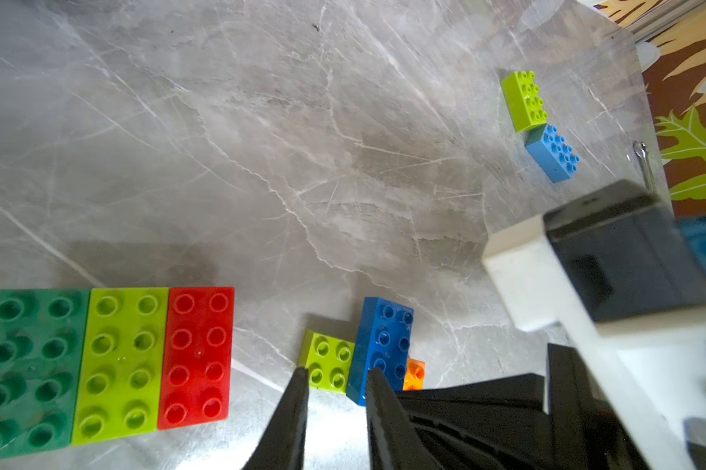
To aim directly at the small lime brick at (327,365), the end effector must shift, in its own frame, down.
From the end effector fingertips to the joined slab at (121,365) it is 10.4 cm.
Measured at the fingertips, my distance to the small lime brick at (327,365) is 9.1 cm.
